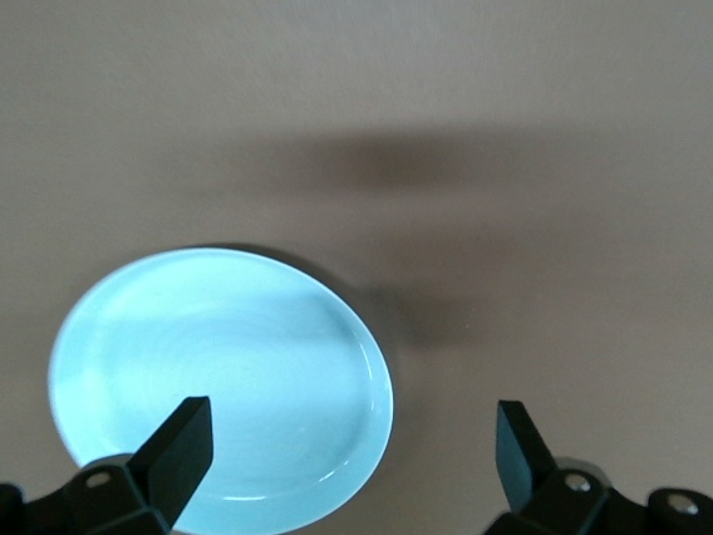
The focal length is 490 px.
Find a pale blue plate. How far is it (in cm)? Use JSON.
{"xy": [232, 327], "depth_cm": 26.8}
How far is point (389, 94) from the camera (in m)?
0.238
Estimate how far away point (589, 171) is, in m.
0.250
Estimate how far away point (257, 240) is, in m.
0.258
